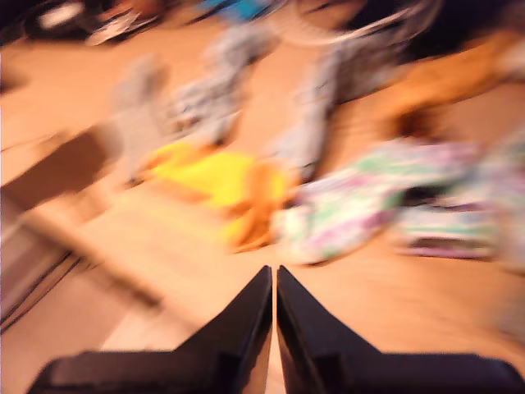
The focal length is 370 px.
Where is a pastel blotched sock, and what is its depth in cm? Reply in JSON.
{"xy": [341, 208], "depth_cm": 34.6}
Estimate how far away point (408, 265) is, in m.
0.310
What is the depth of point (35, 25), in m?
0.735
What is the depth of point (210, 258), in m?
0.353
